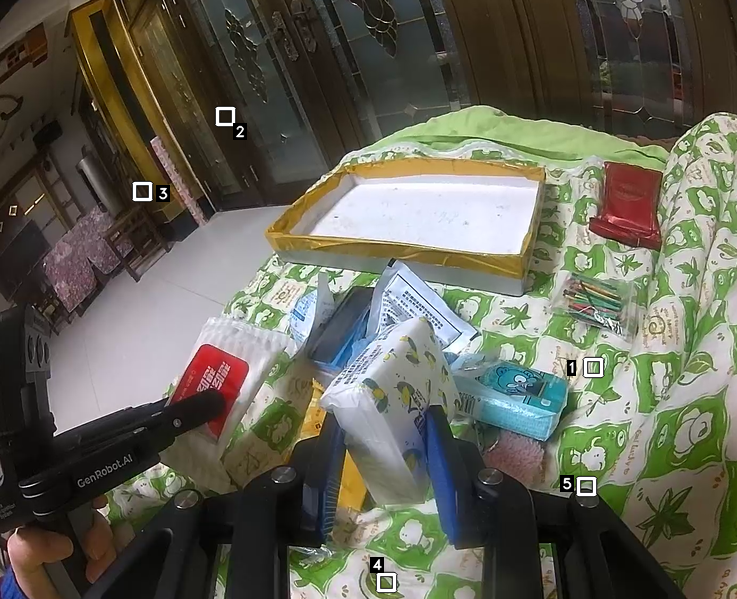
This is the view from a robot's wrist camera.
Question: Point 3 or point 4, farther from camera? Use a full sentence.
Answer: Of point 3 and point 4, the more remote from the camera is point 3.

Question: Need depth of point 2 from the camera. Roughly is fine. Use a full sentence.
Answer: Point 2 appears at a camera distance of 171cm.

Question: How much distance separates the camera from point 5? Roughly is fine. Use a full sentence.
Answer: As far as I can tell, point 5 is 13cm from the camera.

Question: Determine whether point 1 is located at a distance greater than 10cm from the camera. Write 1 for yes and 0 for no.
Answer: 1

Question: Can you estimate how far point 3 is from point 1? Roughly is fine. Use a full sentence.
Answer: The direct distance between point 1 and point 3 works out to 303cm.

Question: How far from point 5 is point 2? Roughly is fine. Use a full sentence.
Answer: The 3D distance between point 2 and point 5 comes to 229cm.

